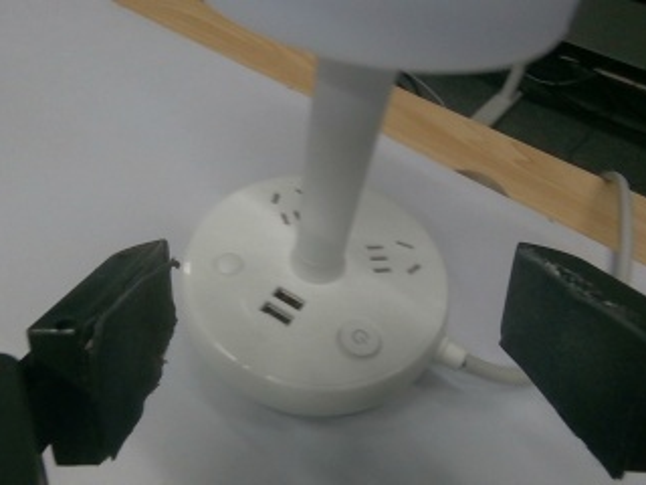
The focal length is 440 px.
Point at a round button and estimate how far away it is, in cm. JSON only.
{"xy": [358, 332], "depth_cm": 16.9}
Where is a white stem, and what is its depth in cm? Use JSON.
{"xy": [352, 85], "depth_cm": 11.8}
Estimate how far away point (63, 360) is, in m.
0.065
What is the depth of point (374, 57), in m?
0.079
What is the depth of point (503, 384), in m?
0.192
